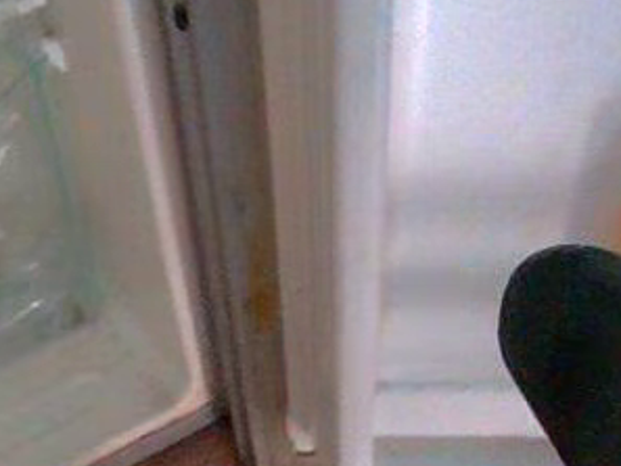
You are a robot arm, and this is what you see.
1. farther from camera: the spot at column 569, row 113 than the spot at column 44, row 377?
Nope
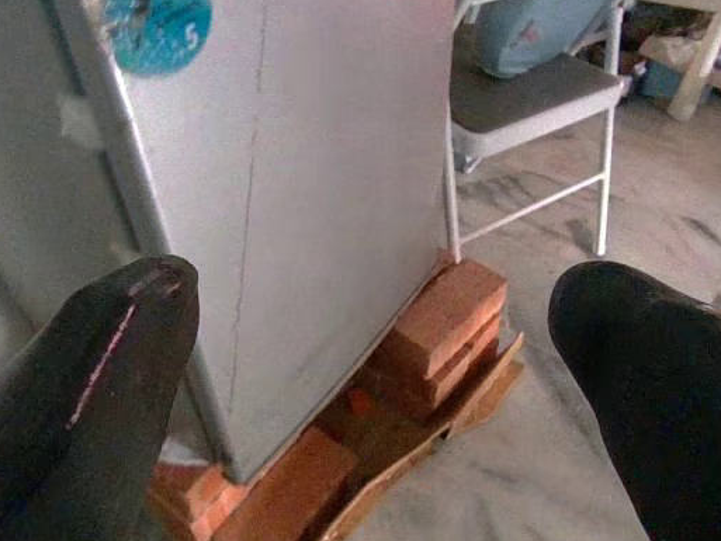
2. farther from camera: the spot at column 429, row 538 than the spot at column 125, row 343?
Yep
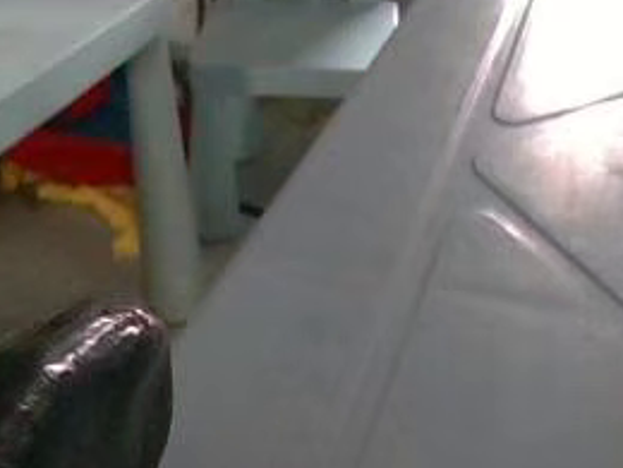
3. farther from camera: the spot at column 516, row 150 than the spot at column 612, row 10?
Nope
